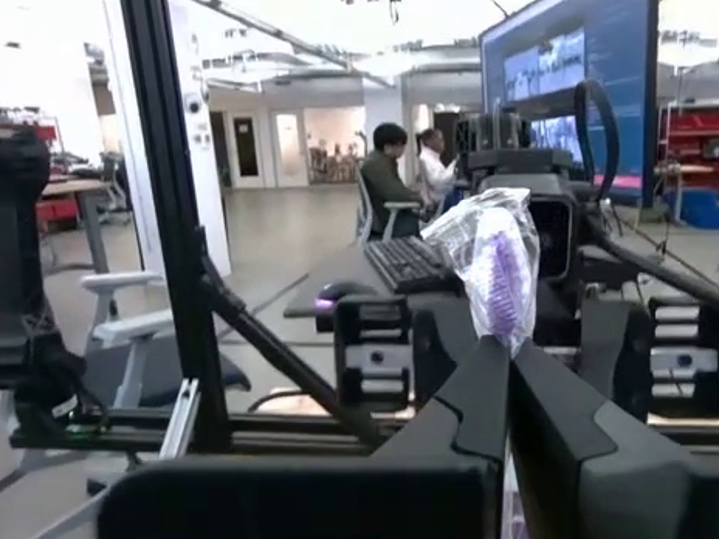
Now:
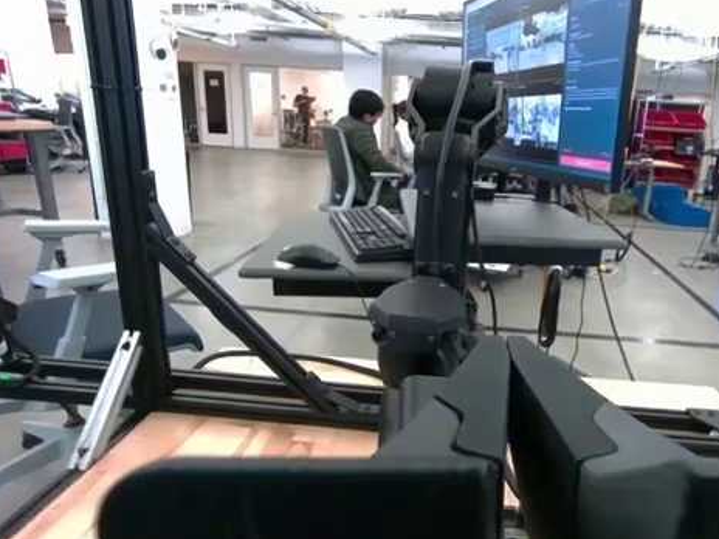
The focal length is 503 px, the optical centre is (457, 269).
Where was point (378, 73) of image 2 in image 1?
[399, 105]
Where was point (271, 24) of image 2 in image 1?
[294, 68]
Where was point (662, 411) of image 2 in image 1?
[716, 427]
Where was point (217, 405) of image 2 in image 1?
[275, 446]
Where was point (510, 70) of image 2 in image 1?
[531, 94]
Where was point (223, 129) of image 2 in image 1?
[254, 171]
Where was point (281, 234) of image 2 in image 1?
[320, 273]
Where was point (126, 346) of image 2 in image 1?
[186, 394]
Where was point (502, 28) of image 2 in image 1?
[520, 55]
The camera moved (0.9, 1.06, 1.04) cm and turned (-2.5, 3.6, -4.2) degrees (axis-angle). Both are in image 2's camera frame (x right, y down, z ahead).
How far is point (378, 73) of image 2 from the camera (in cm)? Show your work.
Same point in image 1: (399, 105)
Lens distortion: small
Corrected for the turn = (399, 105) rotated by (2.5, -3.6, 4.2) degrees = (379, 74)
Disparity in x = 379 - 378 = 1 px, too small to triangulate
Depth ≈ 515.4 cm
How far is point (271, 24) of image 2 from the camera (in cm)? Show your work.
Same point in image 1: (294, 68)
Lens distortion: small
Corrected for the turn = (294, 68) rotated by (2.5, -3.6, 4.2) degrees = (272, 24)
Disparity in x = 272 - 271 = 1 px, too small to triangulate
Depth ≈ 498.0 cm
